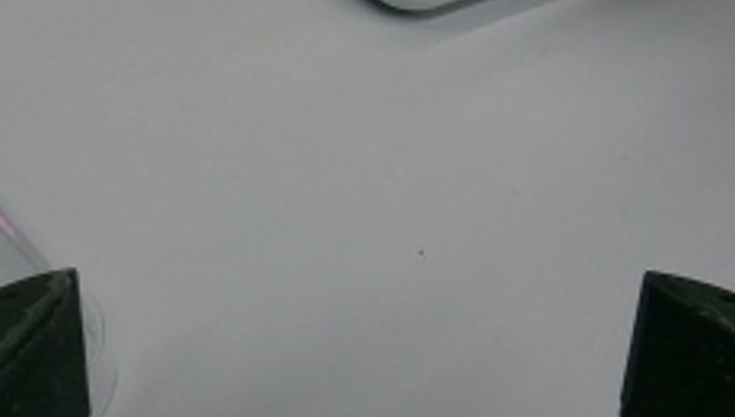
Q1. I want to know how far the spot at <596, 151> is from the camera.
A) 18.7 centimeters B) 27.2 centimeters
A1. B)

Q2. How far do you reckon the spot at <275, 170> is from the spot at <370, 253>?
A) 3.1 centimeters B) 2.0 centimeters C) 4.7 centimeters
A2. C)

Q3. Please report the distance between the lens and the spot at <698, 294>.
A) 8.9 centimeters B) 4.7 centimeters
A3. A)

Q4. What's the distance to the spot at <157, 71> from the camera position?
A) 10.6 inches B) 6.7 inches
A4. A)

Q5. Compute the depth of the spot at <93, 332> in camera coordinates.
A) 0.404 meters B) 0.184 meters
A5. B)

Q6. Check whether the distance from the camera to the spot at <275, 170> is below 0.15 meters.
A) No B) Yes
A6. A)

